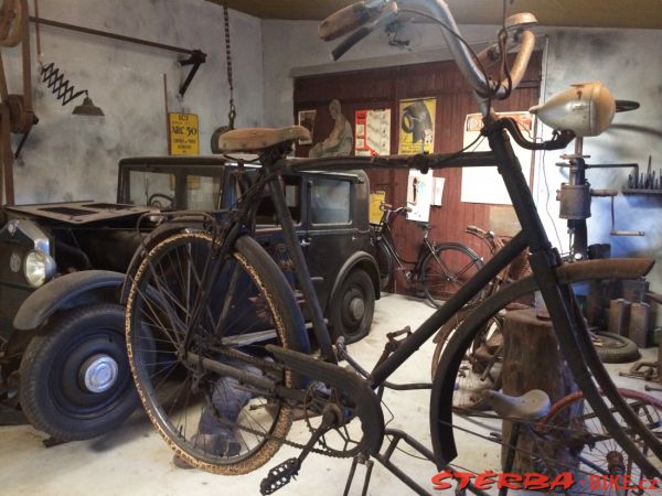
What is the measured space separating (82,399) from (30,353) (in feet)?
1.04

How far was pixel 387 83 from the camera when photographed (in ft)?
17.7

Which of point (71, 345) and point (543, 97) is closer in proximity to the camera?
point (71, 345)

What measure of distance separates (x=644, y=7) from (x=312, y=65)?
3.70 metres

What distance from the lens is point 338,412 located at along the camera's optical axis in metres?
1.45

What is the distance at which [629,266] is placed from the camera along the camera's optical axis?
3.49ft

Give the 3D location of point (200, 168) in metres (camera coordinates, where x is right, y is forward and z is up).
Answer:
(-0.78, 2.96, 0.48)

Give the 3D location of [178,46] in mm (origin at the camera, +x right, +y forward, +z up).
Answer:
(-1629, 5277, 2146)

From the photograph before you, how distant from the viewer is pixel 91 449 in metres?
2.33

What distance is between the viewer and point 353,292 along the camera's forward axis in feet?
12.9

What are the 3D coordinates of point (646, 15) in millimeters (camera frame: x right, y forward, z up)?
(2123, 3338, 1565)

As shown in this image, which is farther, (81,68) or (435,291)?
(435,291)

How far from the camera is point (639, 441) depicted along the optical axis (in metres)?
1.42

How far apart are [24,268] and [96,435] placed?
0.95 m

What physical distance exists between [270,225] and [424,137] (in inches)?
107

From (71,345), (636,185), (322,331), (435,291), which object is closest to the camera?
(322,331)

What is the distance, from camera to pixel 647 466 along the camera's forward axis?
3.61 feet

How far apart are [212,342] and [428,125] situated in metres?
4.03

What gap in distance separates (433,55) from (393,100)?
622mm

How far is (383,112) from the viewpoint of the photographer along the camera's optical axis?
18.0 ft

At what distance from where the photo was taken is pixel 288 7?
209 inches

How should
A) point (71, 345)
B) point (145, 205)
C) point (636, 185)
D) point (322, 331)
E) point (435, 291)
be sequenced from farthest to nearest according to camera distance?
point (435, 291) → point (636, 185) → point (145, 205) → point (71, 345) → point (322, 331)

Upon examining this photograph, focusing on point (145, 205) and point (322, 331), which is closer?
point (322, 331)
